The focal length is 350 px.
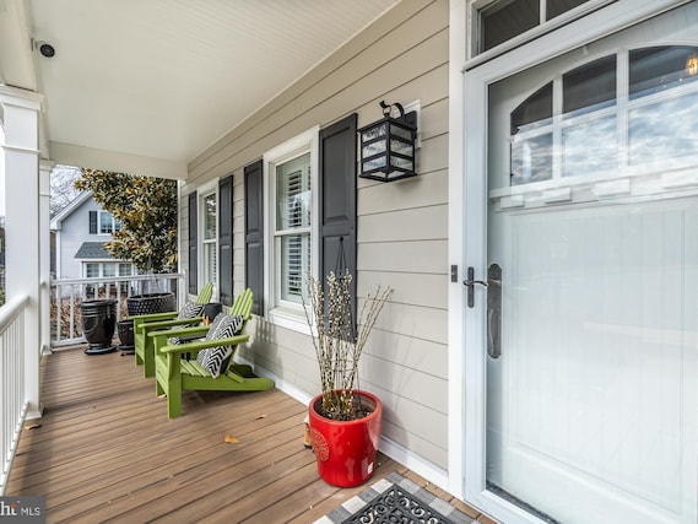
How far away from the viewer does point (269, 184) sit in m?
3.46

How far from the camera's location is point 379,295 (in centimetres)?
223

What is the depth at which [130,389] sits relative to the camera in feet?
10.9

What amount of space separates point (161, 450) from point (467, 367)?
1.99m

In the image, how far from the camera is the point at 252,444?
2.33m

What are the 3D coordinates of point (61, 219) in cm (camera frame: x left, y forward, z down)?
(901, 1121, -135)

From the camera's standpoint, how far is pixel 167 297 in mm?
4971

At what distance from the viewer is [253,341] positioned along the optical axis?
12.3 feet

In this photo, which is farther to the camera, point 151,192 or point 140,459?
point 151,192

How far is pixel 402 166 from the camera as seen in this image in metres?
1.97

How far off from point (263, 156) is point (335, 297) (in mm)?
1913

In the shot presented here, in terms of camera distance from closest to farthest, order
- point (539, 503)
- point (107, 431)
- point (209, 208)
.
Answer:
point (539, 503)
point (107, 431)
point (209, 208)

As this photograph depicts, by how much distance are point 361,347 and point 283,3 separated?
212 cm

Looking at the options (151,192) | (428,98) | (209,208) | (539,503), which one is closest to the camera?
(539,503)

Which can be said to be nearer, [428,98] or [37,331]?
[428,98]

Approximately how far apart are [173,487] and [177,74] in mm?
2985

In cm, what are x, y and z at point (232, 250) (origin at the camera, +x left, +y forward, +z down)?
(138, 421, -13)

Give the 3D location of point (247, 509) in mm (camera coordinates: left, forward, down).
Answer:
(497, 1736, 1213)

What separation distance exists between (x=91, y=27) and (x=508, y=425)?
3444 millimetres

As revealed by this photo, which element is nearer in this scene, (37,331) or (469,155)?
(469,155)

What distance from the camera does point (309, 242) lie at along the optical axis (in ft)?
10.0

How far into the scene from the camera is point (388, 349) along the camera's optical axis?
86.4 inches

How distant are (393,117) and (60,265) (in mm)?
13248
